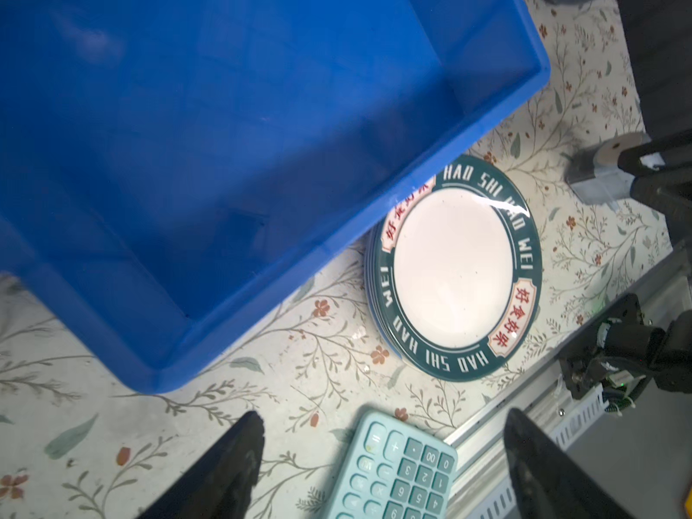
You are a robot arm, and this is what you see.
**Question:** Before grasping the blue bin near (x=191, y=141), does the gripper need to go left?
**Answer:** yes

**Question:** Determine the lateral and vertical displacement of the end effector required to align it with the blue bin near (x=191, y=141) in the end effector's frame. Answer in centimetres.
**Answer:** Move 13.8 centimetres left and 6.4 centimetres up.

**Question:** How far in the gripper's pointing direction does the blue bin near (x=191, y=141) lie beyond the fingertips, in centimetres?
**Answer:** 17.2 centimetres along the approach axis.

